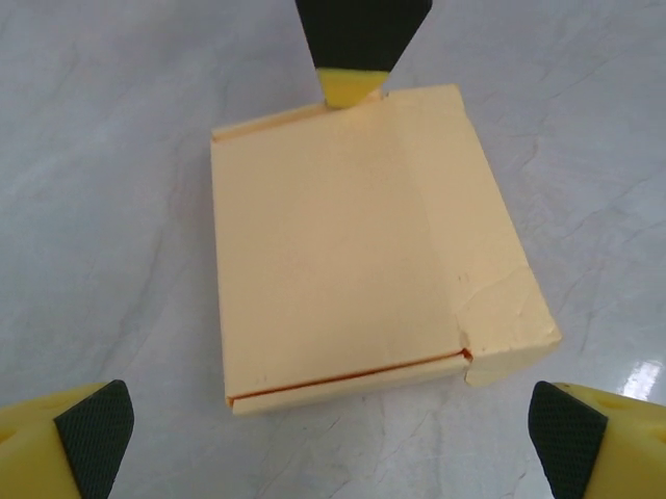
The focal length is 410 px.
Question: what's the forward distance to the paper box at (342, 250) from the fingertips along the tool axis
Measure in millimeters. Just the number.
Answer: 101

